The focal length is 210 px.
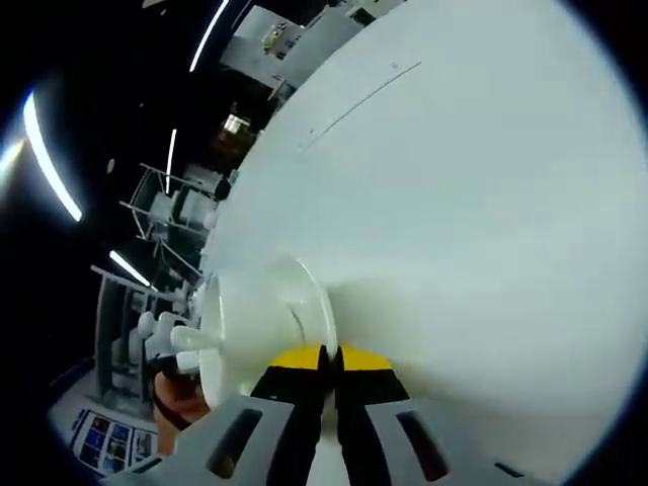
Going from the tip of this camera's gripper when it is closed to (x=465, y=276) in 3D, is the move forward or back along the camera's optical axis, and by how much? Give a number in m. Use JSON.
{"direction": "back", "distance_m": 0.021}

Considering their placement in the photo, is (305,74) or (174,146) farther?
(174,146)

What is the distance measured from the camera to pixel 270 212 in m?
0.400

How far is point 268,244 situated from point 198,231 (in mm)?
2470

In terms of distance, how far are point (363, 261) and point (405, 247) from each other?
0.132 feet

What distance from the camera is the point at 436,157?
0.145 metres

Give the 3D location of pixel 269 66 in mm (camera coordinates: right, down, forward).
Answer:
(-1386, -4149, 3544)

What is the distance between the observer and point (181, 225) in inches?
82.94

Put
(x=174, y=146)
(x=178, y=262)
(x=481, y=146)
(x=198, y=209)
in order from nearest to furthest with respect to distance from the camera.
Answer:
(x=481, y=146)
(x=178, y=262)
(x=198, y=209)
(x=174, y=146)

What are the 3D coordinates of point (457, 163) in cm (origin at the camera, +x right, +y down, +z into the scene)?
(9.4, -6.0, 13.0)

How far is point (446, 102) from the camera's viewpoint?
0.146 meters

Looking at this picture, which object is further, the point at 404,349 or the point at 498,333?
the point at 404,349

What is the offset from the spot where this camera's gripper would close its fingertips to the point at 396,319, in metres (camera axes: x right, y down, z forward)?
(0.034, -0.004, 0.007)

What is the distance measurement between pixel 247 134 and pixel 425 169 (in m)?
5.788

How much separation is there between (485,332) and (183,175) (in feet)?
20.222

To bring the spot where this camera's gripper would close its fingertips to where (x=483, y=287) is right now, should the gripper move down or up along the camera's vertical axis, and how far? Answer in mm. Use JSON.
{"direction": "up", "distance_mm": 31}

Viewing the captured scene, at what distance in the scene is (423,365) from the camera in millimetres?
108

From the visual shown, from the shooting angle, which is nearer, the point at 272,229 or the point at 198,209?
the point at 272,229

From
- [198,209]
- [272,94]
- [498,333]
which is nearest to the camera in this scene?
[498,333]

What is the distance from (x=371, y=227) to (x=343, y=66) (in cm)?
49.6

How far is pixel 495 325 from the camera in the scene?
8.3 cm

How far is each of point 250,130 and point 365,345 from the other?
5.858 m

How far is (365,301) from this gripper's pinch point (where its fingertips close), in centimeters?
4.0

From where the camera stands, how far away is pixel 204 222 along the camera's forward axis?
1.300 meters

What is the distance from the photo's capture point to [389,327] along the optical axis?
5.39 inches

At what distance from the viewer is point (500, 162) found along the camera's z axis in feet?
0.330

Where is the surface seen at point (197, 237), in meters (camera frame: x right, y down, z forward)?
(-1.711, -0.092, 2.413)
